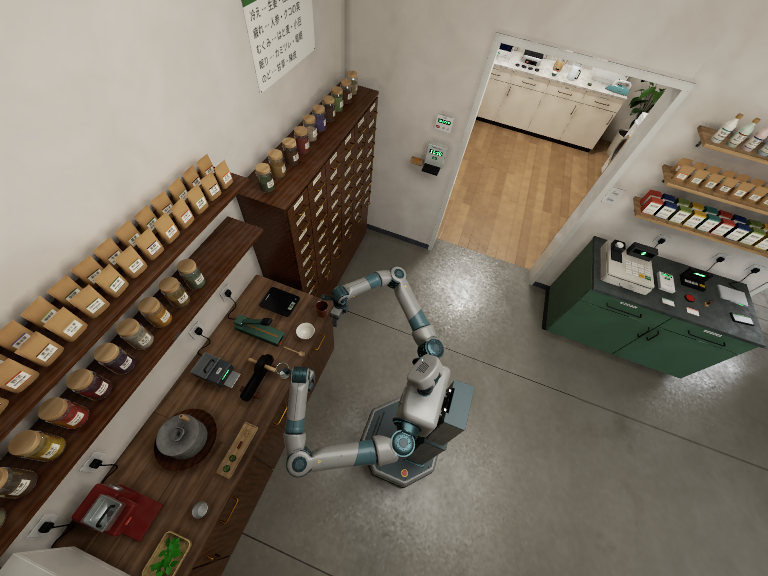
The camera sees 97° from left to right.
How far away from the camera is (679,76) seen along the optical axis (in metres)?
1.945

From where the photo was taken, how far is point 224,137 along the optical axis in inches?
63.95

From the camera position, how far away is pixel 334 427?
8.726 ft

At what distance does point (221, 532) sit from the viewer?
1775 millimetres

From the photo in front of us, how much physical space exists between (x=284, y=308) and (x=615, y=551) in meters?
2.859

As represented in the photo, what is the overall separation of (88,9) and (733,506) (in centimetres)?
461.8

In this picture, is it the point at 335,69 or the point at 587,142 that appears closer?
the point at 335,69

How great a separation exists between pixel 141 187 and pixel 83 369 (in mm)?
694

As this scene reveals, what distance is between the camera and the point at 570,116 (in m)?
4.826

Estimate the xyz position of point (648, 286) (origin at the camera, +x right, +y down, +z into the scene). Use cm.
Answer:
(197.8, -1.1, 253.8)

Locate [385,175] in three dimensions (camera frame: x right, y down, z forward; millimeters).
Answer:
(14, -1064, 3211)

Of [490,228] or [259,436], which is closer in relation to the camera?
[259,436]

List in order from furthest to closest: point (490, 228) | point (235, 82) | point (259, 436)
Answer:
point (490, 228) > point (259, 436) > point (235, 82)

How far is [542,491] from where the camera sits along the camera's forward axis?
2.552 m

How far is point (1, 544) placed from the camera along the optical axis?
1.029 meters

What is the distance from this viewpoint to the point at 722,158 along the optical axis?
2.175 metres

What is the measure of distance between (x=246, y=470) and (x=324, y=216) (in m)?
1.561

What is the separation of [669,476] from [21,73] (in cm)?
421.2

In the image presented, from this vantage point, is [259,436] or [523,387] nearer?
[259,436]

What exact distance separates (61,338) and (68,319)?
0.293 feet

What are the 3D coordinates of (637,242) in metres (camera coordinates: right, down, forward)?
(2.116, -0.380, 2.833)

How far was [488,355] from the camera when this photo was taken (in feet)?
10.274

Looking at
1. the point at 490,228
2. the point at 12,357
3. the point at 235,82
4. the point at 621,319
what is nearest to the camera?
the point at 12,357
